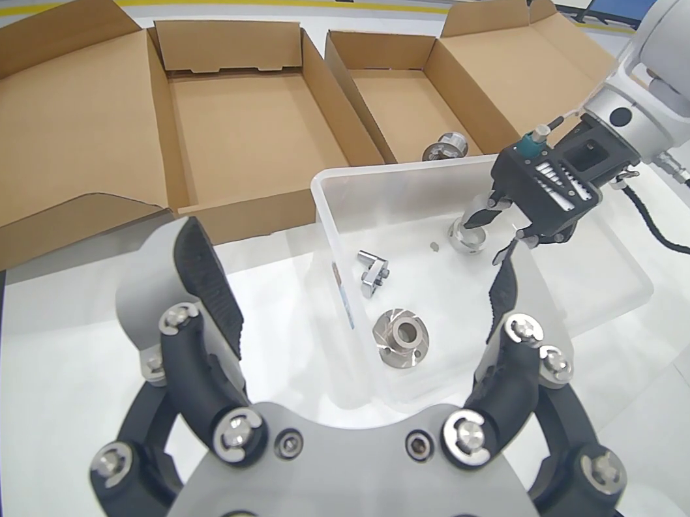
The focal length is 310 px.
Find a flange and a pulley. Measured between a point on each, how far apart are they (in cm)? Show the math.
Flange: at (400, 338), depth: about 30.0 cm
Pulley: at (447, 148), depth: about 41.4 cm
Difference across the image: about 22.8 cm
Depth difference = 41.4 - 30.0 = 11.4 cm
Distance = sqrt(difference across the image^2 + depth difference^2) = sqrt(22.8^2 + 11.4^2) = 25.5 cm
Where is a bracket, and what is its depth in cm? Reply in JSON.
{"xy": [370, 270], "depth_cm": 33.5}
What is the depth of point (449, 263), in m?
0.374
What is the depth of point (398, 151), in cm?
46.8
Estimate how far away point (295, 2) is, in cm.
177.3
